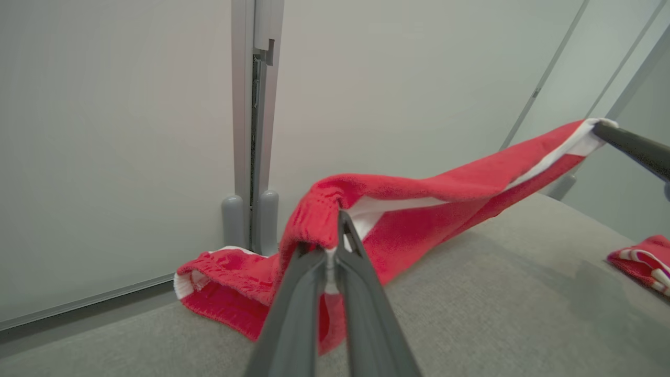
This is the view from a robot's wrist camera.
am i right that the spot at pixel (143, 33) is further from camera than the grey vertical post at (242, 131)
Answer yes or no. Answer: No
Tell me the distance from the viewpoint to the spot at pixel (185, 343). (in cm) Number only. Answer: 16.3
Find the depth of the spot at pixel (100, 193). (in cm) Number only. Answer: 35.5
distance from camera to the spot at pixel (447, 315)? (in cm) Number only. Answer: 21.8
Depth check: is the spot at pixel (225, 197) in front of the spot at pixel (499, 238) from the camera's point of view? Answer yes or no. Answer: No
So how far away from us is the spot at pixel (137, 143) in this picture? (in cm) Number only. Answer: 35.0
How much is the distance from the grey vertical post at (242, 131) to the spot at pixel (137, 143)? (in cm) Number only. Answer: 14.8
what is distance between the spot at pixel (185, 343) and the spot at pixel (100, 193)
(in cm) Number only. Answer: 32.3
